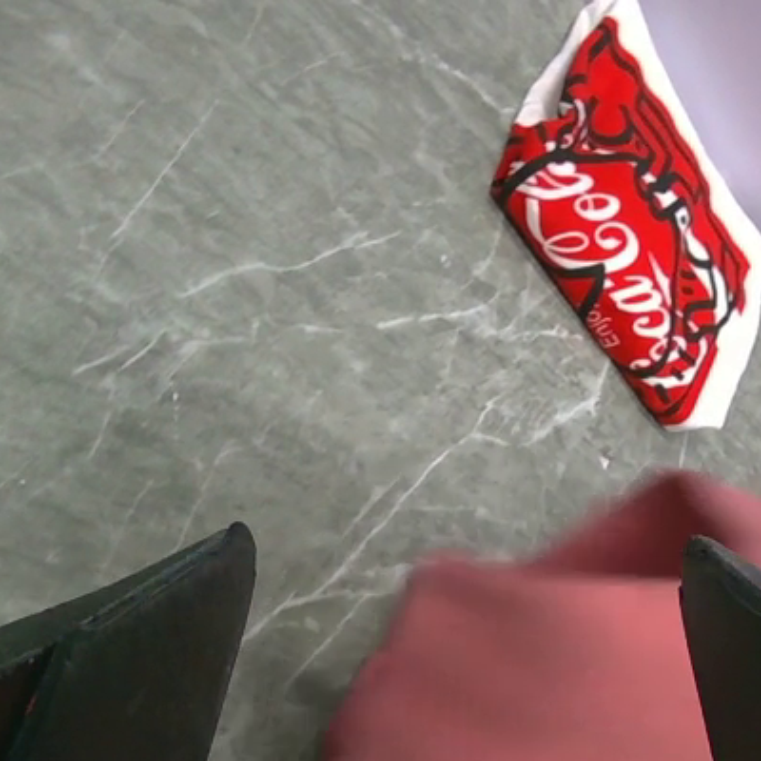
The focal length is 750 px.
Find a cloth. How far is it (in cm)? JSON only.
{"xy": [607, 185], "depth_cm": 48.1}
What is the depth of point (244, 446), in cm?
33.5
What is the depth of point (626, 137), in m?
0.504
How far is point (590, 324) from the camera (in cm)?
50.3
